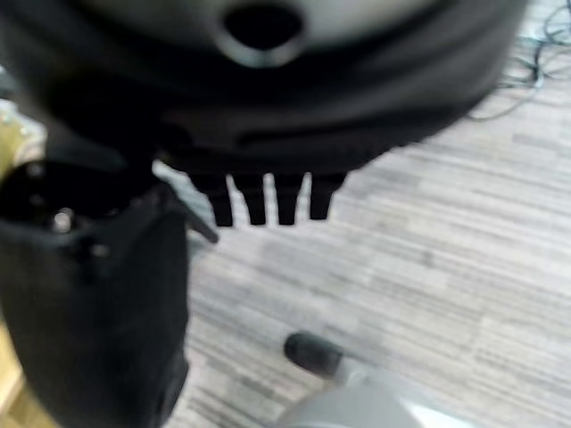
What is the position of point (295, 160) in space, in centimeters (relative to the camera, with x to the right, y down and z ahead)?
(0.3, -1.6, 6.7)

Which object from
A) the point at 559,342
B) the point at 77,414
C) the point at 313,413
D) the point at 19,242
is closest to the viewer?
the point at 19,242

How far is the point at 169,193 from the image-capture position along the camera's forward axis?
0.071 metres

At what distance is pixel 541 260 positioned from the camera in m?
0.514

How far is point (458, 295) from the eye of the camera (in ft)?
1.702

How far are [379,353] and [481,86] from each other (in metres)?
0.548

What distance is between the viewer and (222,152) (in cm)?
6.1

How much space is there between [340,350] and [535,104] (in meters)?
0.721

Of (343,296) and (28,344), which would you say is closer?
(28,344)

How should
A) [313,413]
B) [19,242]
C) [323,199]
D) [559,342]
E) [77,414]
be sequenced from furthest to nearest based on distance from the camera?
[559,342], [313,413], [323,199], [77,414], [19,242]

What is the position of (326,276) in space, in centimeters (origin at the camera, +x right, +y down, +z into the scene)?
(9.3, 11.5, 57.8)

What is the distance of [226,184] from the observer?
10.4 centimetres

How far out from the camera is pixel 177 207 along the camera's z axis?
74 mm

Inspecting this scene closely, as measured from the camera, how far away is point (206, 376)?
55.2 cm

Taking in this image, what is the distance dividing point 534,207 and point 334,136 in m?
0.703

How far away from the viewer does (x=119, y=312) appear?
6.5 cm

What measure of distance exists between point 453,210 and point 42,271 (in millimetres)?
667

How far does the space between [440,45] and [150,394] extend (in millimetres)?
116

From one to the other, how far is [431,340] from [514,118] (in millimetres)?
546

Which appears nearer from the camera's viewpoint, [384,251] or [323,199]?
[323,199]

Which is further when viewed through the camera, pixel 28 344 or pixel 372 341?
pixel 372 341

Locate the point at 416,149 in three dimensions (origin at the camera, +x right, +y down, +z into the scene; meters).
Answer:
(0.317, -0.178, 0.642)

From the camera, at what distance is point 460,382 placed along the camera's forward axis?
471mm
